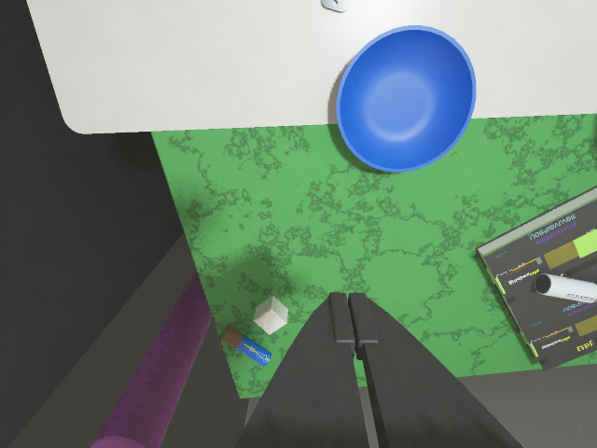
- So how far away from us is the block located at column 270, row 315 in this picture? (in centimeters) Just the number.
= 35.4
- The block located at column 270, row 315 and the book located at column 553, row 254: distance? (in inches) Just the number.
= 11.5
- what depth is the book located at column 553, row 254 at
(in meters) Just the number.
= 0.324
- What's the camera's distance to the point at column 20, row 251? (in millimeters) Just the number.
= 507
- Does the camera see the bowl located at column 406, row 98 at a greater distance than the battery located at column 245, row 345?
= No.
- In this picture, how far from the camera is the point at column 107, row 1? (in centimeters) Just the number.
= 26.4
